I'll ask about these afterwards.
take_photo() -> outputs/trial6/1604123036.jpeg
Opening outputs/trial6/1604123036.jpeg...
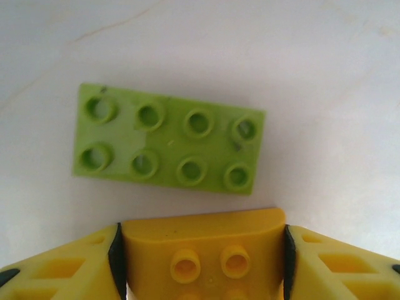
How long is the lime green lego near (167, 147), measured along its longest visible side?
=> 6.3cm.
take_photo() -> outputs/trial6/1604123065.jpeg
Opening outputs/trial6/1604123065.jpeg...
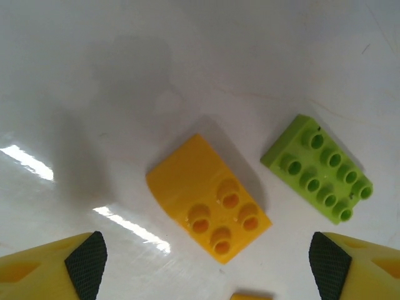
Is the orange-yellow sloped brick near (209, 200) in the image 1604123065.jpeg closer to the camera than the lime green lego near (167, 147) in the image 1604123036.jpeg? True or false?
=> False.
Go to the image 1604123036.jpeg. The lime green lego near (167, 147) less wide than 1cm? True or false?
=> False.
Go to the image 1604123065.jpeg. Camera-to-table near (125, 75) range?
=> 9.6cm.
